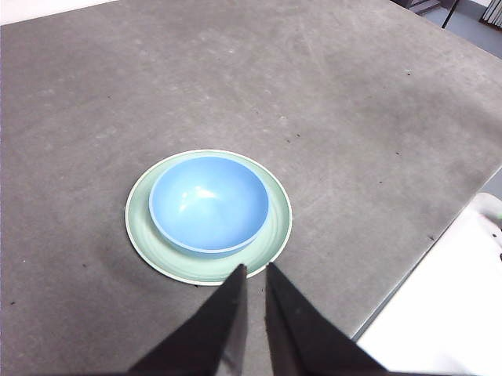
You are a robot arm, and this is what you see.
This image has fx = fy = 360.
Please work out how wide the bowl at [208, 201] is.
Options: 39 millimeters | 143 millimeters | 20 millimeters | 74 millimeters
143 millimeters
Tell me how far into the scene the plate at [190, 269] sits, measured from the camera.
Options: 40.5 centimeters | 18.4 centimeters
40.5 centimeters
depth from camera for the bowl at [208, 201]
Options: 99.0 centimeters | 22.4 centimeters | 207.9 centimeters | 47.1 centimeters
47.1 centimeters
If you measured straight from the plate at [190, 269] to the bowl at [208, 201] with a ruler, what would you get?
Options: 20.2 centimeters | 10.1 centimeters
10.1 centimeters
